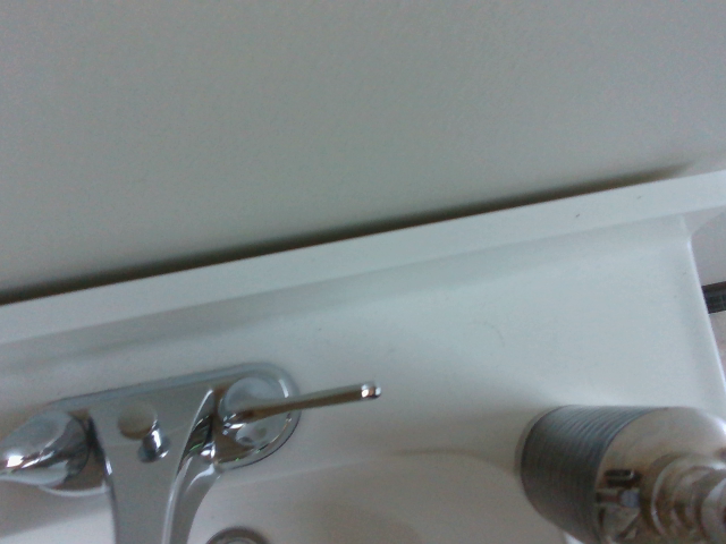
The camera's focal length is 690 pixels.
**Is distance camera to the faucet handle @ <307, 399> smaller than 20 cm?**
no

**Camera-wise, the spot at <634, 35> or the spot at <84, 298>, which is closer?**
the spot at <634, 35>

**Give the depth of the spot at <15, 469> relative to the camera. (in cm)**
roughly 30.9 cm

**At what distance from the camera does the spot at <23, 245> appear (cm)?**
roughly 28.2 cm

**Say the depth of the spot at <608, 317>. (in cm)**
roughly 38.6 cm

**The spot at <338, 493> is how far from the camera (cm)?**
roughly 36.7 cm

**I'd like to know the distance between the spot at <23, 245> and the faucet handle @ <307, 399>. (in cm)**
roughly 13.3 cm

